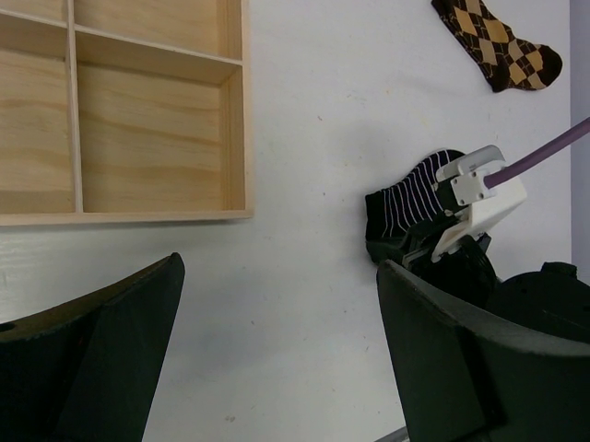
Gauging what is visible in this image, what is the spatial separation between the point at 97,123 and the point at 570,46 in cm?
86.5

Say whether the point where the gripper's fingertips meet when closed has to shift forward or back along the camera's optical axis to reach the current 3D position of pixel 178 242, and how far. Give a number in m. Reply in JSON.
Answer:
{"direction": "forward", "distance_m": 0.138}

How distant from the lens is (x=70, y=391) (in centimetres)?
7.6

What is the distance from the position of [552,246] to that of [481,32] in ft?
1.304

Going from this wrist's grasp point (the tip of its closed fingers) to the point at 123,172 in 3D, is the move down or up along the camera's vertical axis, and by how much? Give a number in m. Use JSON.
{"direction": "up", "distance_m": 0.055}

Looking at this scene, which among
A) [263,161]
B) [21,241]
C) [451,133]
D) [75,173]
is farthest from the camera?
[451,133]

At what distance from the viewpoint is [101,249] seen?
0.258 m

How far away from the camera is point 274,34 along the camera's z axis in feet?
1.088

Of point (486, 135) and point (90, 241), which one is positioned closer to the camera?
point (90, 241)

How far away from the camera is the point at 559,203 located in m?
0.659

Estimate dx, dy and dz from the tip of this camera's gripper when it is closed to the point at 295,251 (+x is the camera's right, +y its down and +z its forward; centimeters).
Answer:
(0.8, 1.0, 19.8)

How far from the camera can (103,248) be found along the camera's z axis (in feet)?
0.848

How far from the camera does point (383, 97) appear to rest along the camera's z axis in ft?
1.339

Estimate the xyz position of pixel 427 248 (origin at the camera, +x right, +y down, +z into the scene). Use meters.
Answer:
(0.103, 0.019, 0.277)

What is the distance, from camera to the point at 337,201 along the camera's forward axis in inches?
14.77

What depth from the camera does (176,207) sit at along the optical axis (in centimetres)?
28.3

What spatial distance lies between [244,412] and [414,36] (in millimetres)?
455

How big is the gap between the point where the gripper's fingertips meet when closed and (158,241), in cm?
16.3

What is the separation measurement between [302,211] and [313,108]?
0.338 feet

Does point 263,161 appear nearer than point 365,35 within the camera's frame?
Yes

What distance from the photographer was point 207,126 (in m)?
0.296

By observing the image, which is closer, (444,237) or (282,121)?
(444,237)

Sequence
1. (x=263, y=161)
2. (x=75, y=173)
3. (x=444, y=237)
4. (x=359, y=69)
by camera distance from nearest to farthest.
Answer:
(x=75, y=173) < (x=444, y=237) < (x=263, y=161) < (x=359, y=69)

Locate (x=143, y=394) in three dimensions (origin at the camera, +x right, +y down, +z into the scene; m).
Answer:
(-0.047, 0.054, 0.113)

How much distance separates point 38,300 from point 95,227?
59mm

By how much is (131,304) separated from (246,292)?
221 millimetres

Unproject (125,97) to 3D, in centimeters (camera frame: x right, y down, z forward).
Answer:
(-12.2, -9.2, 26.1)
